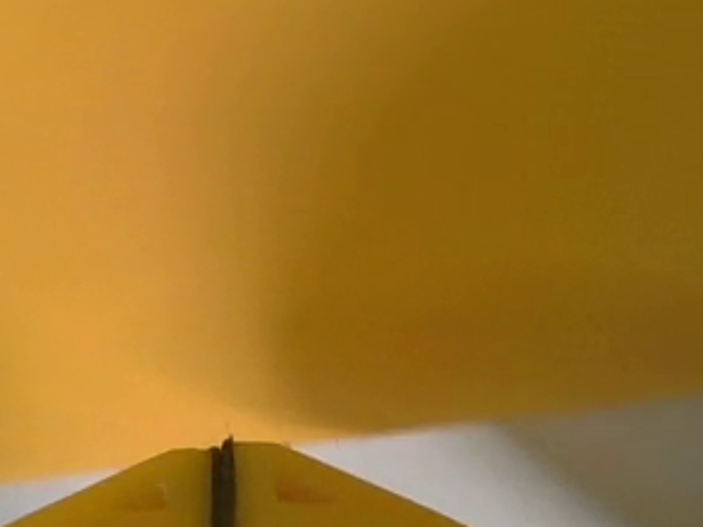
Operator: If you stretched a string from the spot at x=687, y=475 straight to the spot at x=210, y=196, how long would it be? In inches, please.
Robot: The vector from the spot at x=687, y=475 to the spot at x=210, y=196 has a length of 2 inches.
Operator: The spot at x=582, y=270 vs the spot at x=177, y=432: is the first one farther from the camera?
Robot: no
Operator: Would you say the spot at x=339, y=137 sits under 7.8 inches away from the camera?
Robot: yes
Operator: What's the distance to the spot at x=310, y=501 from the camera position? In inches, please.
Robot: The spot at x=310, y=501 lies at roughly 3 inches from the camera.
